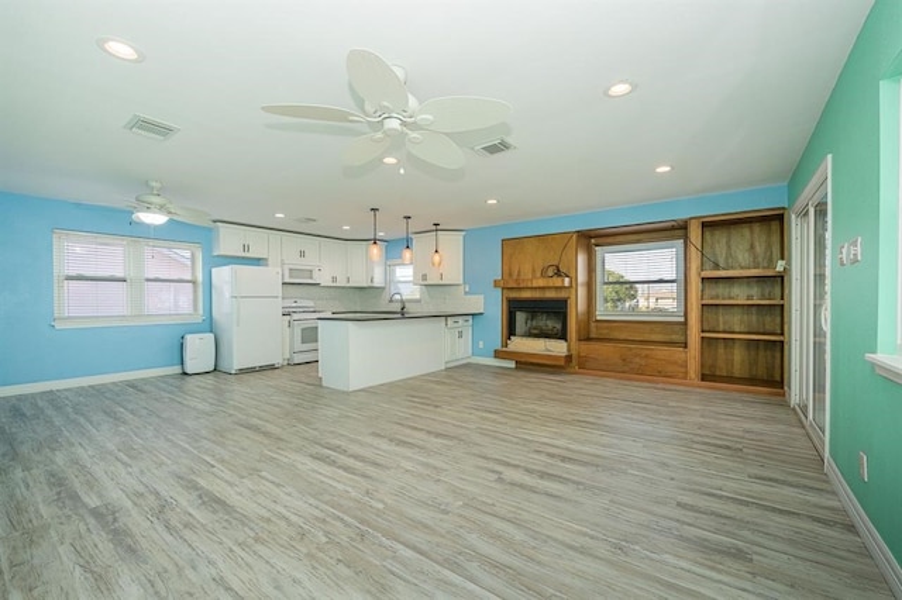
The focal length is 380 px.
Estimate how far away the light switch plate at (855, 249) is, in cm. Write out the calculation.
Edges: (855, 237), (855, 263)
Real span ≈ 13.8 cm
Span in the image = 263 - 237 = 26 px
Distance from the camera = focal length * real span / span in the image = 380 * 13.8 / 26 = 201.7 cm
